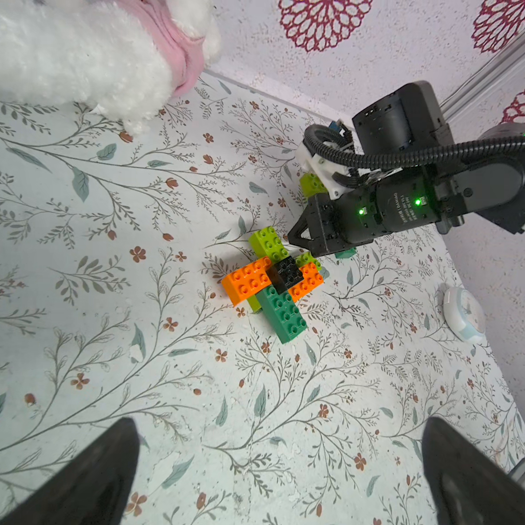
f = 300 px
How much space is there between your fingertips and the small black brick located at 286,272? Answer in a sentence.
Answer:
The Euclidean distance from the gripper fingertips to the small black brick located at 286,272 is 260mm.
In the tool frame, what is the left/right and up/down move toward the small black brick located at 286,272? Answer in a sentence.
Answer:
The sideways and vertical offset from the gripper's axis to the small black brick located at 286,272 is 1mm right and 80mm down.
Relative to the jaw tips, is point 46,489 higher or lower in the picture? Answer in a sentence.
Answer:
In the picture, point 46,489 appears lower than the jaw tips.
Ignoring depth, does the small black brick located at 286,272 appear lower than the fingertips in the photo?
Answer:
No.
